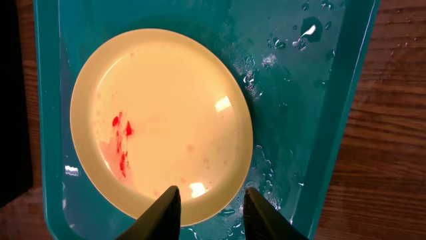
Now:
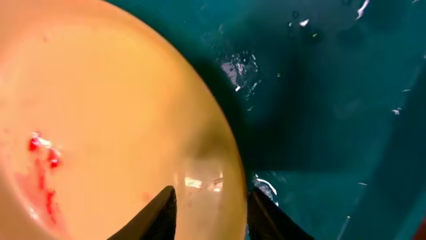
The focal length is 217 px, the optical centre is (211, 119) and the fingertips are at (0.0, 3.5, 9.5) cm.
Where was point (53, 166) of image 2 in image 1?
[128, 134]
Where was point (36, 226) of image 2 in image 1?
[112, 178]
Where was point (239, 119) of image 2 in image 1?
[250, 102]
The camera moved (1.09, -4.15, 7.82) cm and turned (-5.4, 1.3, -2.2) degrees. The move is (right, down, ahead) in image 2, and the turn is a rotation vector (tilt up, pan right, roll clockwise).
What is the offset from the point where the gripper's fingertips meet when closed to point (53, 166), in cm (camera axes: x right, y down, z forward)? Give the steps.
Same point in image 1: (128, 134)
Lens distortion: small
With the camera's turn undone = (128, 134) rotated by (5.4, -1.3, 2.2) degrees = (122, 110)
Disparity in x = 122 - 53 = 69 px
Pixels from centre = 122 - 211 = -89 px
Depth = (focal length * move right - pixels from centre * move ahead) / disparity = (217 * 1.09 - (-89) * 7.82) / 69 = (236.53 - (-695.98)) / 69 = 932.51 / 69 = 13.5 cm
Right of the camera = (x - centre x) * depth / focal length = (53 - 211) * 13.5 / 217 = -9.8 cm
Down from the camera = (y - centre y) * depth / focal length = (166 - 119) * 13.5 / 217 = 2.9 cm
From the fingertips = (right, down, depth) - fingertips = (-9.8, 2.9, 13.5) - (0.0, 3.5, 9.5) = (-9.8, -0.6, 4.0) cm
If I closed now, would that point be between the fingertips? no
